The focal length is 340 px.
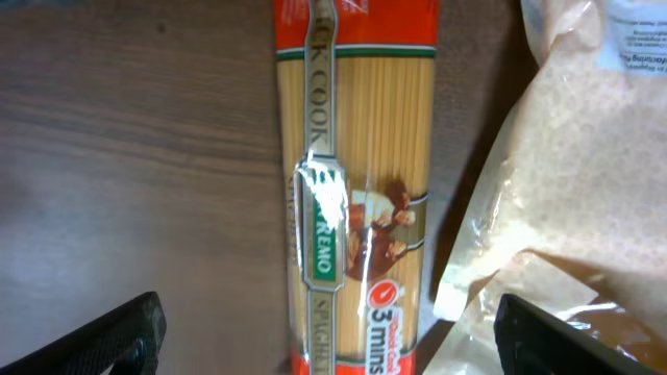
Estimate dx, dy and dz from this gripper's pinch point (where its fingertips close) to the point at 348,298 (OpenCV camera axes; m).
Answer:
(0.011, 0.030, 0.102)

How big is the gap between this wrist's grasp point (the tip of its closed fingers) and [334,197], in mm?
88

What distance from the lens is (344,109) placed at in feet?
0.539

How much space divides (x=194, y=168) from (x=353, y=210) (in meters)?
0.110

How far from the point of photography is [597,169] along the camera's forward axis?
0.587ft

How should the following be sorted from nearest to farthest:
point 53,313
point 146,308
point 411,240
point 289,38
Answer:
point 146,308, point 289,38, point 411,240, point 53,313

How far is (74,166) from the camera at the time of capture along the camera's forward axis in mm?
223

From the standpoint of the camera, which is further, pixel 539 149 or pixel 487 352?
pixel 487 352

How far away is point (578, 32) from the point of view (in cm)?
15.7

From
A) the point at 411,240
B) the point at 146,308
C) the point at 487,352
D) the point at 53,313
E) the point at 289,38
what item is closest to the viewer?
the point at 146,308

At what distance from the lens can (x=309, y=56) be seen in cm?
16.4

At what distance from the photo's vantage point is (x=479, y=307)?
0.210m

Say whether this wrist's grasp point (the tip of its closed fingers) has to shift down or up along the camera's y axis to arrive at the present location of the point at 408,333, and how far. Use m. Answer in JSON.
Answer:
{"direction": "down", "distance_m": 0.059}

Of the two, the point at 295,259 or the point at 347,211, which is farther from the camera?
the point at 295,259

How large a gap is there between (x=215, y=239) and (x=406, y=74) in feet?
0.531

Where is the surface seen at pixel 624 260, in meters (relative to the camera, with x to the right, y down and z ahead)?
(0.167, 0.042, 0.190)

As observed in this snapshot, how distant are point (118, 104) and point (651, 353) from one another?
0.342 meters

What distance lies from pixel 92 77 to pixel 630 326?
1.134 feet

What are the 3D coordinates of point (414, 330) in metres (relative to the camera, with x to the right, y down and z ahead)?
(0.054, 0.093, 0.217)

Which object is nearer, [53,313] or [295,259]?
[295,259]

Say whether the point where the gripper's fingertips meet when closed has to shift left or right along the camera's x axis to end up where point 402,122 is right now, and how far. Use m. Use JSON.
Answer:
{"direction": "right", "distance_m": 0.036}

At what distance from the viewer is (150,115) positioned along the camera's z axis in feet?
0.688

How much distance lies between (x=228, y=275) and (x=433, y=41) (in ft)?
0.643

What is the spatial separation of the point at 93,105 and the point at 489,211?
248mm

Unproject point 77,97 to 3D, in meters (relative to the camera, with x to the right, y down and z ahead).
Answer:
(-0.159, -0.056, 0.210)

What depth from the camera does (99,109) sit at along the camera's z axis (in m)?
0.211

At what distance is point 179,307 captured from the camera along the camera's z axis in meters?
0.250
